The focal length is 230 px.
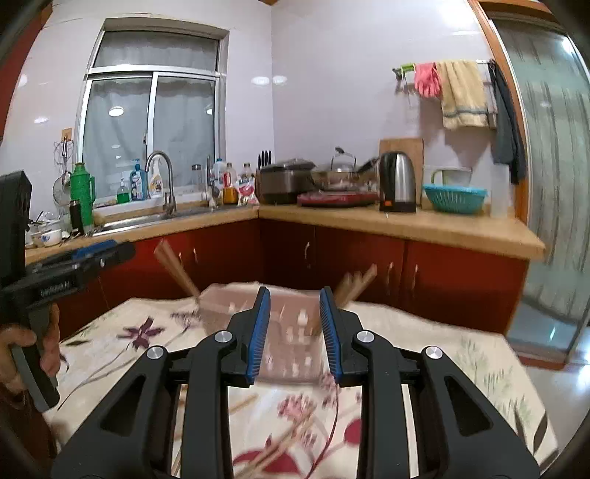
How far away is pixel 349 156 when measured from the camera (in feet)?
3.024

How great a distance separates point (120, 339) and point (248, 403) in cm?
35.2

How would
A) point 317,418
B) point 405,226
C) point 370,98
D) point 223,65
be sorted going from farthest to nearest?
point 223,65 > point 370,98 > point 405,226 > point 317,418

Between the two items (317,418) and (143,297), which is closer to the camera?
(317,418)

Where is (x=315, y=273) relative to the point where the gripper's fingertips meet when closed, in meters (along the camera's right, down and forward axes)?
(0.077, 0.106, 0.767)

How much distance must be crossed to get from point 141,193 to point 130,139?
1.485 feet

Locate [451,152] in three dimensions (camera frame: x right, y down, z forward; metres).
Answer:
(0.761, -0.414, 0.860)

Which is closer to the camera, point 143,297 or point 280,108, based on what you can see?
point 143,297

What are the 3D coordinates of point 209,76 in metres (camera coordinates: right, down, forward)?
(-0.695, -1.301, 1.397)

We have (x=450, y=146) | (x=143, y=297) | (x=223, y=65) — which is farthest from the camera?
(x=223, y=65)

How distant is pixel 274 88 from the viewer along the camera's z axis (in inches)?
65.19

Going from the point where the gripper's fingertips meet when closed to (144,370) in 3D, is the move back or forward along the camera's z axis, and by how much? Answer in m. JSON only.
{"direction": "back", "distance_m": 0.078}

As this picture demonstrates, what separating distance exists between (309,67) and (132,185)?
1.471 m

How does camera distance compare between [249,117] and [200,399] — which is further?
[249,117]

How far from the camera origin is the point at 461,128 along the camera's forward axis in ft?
2.567

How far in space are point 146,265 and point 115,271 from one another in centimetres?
14.0

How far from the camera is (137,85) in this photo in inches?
41.92

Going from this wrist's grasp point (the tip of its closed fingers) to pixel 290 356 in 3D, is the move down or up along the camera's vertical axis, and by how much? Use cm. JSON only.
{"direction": "down", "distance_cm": 13.1}

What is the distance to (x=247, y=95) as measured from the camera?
60.59 inches

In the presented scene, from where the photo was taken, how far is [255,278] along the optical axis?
114.9cm

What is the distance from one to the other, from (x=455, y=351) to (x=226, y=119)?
178.7 centimetres

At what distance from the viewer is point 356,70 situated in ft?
3.619

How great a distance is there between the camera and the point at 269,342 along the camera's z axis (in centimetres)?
28.8

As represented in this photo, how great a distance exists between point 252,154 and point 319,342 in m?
1.631

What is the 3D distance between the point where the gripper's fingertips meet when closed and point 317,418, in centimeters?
24.8

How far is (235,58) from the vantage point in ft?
4.535

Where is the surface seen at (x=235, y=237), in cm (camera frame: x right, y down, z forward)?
(-28.1, 0.1, 104.2)
